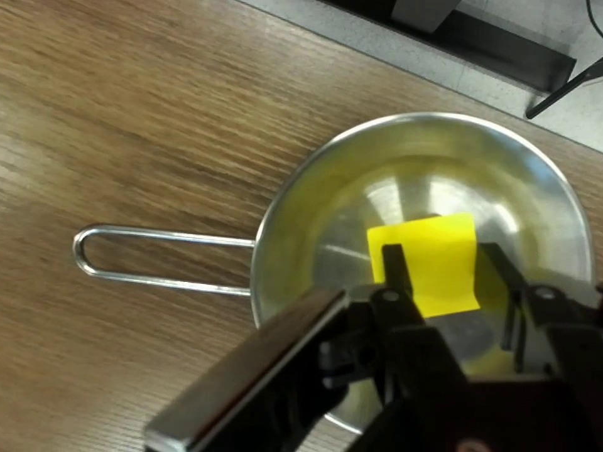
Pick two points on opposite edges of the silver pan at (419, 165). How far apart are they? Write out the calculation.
Physical size ≈ 19.5 cm
Edges: (73, 245), (575, 195)
Size in the image = √((575 − 73)² + (245 − 195)²) = 504 px
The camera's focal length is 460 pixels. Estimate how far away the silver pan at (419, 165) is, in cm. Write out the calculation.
Depth = focal length × physical size / size in the image = 460 × 19.5 / 504 = 17.8 cm
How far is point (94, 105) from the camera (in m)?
0.19
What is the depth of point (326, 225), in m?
0.19
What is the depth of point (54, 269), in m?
0.20
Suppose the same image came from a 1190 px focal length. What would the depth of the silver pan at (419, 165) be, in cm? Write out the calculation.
Depth = focal length × physical size / size in the image = 1190 × 19.5 / 504 = 46.0 cm
